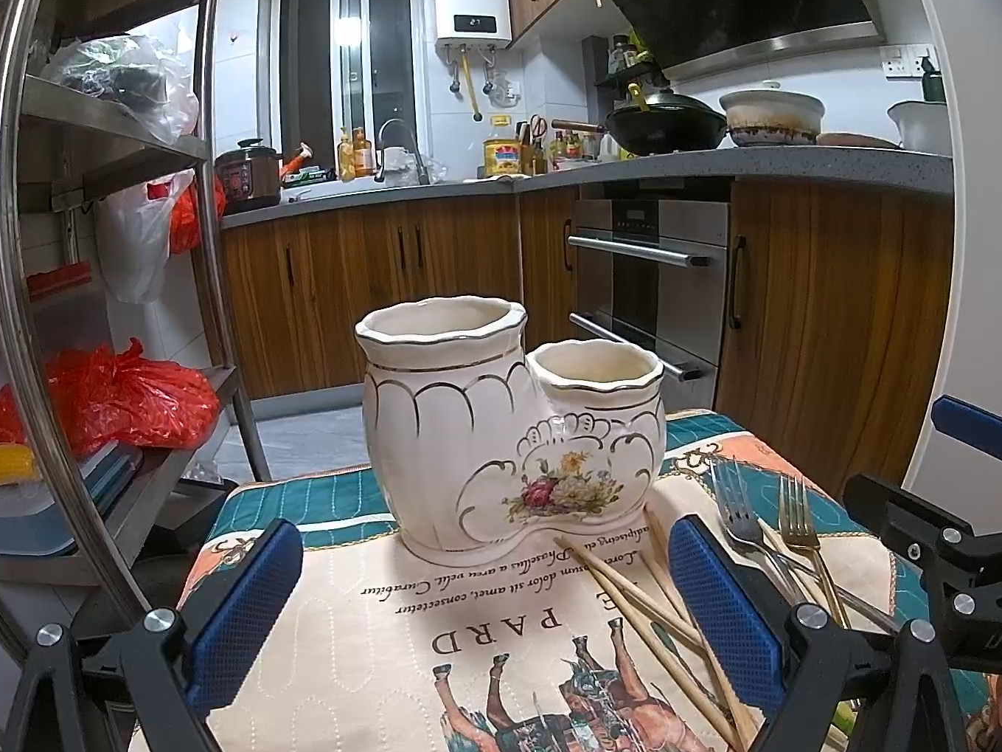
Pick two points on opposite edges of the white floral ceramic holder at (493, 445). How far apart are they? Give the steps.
True size ~ 13.1 cm
Edge pixels: (505, 301), (526, 536)
Size in pixels = sqrt((526 - 505)**2 + (536 - 301)**2) = 236 px
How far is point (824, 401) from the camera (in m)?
0.489
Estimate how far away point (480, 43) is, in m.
1.634
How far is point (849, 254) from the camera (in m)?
0.404
